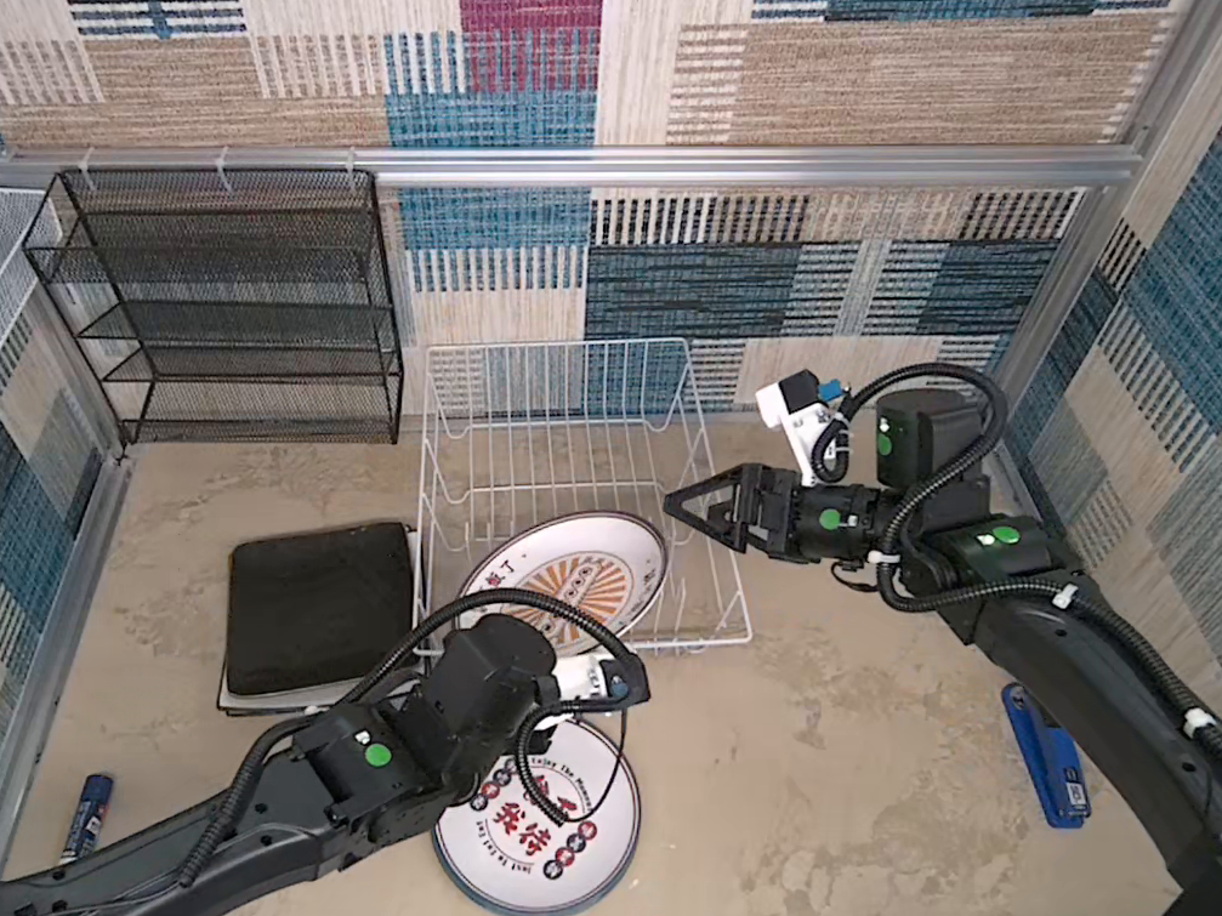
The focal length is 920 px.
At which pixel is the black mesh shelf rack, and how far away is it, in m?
(214, 306), 1.114 m
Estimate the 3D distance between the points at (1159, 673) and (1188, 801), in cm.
7.4
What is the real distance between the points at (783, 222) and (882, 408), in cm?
49.2
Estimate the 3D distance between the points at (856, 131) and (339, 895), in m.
0.919
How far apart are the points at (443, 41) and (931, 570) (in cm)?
65.4
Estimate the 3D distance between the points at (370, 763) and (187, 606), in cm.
60.7
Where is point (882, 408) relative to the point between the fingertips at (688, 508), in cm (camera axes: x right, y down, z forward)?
10.8, -6.9, -13.7
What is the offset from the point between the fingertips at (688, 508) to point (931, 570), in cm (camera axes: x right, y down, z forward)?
11.9, 4.0, -18.7
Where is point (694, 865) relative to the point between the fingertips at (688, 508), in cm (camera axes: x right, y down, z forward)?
2.2, 33.3, 9.0
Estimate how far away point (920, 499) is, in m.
0.605
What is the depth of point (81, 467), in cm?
120.5
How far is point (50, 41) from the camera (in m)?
0.865
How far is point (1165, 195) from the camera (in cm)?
94.1
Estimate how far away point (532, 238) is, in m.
1.061
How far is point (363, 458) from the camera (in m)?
1.239
